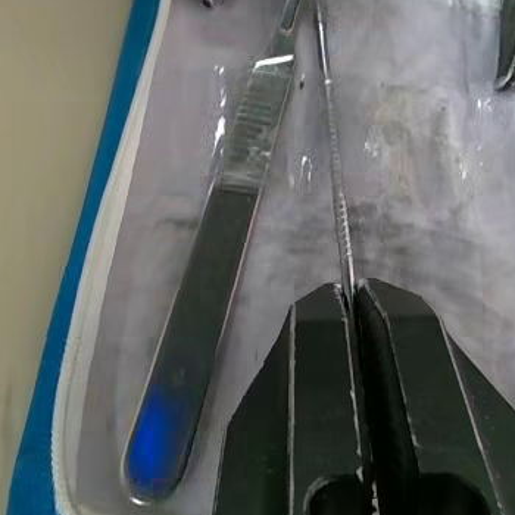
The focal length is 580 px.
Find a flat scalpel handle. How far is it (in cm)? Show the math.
Location: (214, 252)
Endpoints: (144, 503), (262, 59)
Size in the image = √((262 - 144)² + (503 - 59)²) = 459 px
Physical size ≈ 9.7 cm
Distance = focal length · physical size / size in the image = 580 · 9.7 / 459 = 12.3 cm
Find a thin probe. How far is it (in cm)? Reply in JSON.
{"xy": [334, 147], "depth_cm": 13.0}
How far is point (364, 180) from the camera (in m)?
0.13
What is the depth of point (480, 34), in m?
0.15
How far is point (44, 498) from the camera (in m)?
0.10
